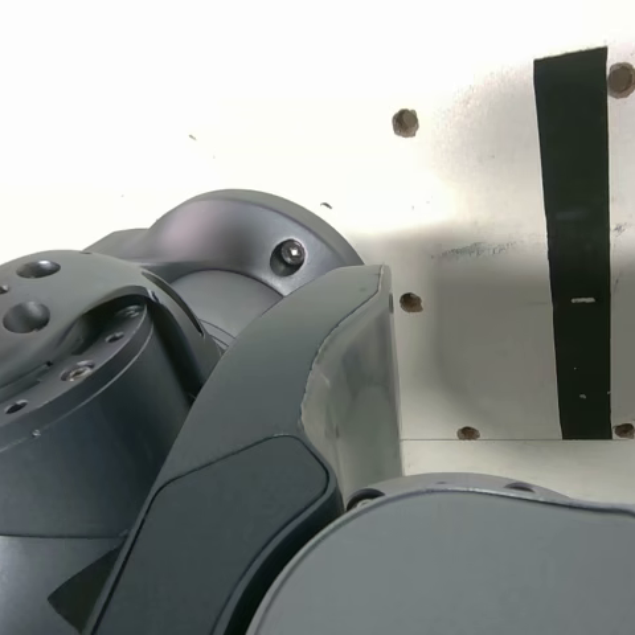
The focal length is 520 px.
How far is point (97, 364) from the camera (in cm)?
10.1
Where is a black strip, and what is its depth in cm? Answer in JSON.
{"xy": [569, 82], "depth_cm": 14.9}
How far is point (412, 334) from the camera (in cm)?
20.8
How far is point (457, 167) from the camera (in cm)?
16.9
